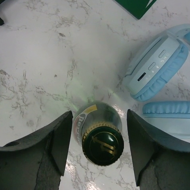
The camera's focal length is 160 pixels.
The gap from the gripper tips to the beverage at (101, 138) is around 0.05 metres.
